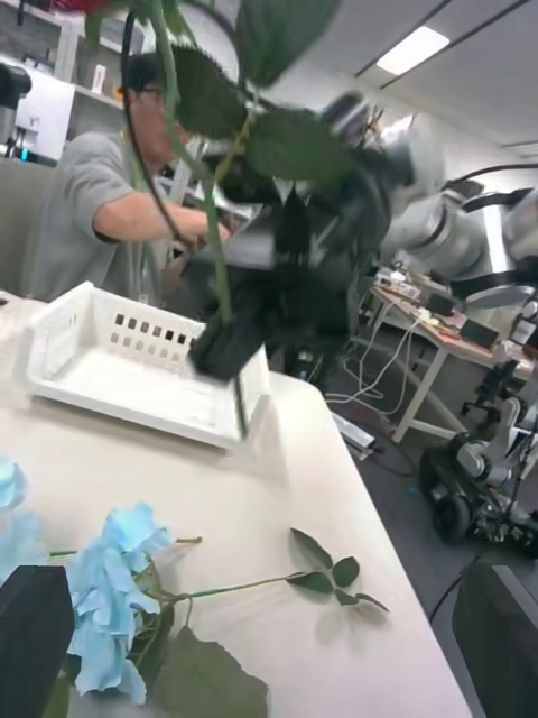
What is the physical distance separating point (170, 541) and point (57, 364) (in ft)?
1.319

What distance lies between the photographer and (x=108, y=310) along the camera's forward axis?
33.29 inches

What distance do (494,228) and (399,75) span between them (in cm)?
485.1

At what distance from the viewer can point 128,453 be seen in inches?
24.10

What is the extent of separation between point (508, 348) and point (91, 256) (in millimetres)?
1913

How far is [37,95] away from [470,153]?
423.2cm

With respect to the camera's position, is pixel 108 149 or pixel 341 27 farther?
pixel 341 27

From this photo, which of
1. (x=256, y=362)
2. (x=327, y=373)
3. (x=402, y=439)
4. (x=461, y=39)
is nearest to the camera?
(x=256, y=362)

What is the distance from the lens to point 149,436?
26.15 inches

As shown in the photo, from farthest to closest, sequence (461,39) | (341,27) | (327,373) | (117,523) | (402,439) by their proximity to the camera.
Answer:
1. (341,27)
2. (461,39)
3. (402,439)
4. (327,373)
5. (117,523)

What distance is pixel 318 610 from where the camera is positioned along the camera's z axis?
19.14 inches

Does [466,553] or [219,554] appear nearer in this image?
[219,554]

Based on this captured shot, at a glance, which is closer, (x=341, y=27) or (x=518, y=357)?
(x=518, y=357)

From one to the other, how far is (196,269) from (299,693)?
38.6 cm

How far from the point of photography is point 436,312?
136.68 inches

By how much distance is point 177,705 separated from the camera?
0.351m

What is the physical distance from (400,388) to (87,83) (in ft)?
14.857

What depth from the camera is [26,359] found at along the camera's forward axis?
61.8 cm

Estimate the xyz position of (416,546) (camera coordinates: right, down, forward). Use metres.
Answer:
(0.664, 0.833, 1.935)

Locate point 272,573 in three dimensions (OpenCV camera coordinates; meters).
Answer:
(0.007, 0.251, 0.510)

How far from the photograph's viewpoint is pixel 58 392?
2.047 feet

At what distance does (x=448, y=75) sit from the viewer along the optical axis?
3.947 metres

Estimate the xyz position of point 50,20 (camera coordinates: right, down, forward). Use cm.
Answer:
(-219.0, -344.4, 442.1)
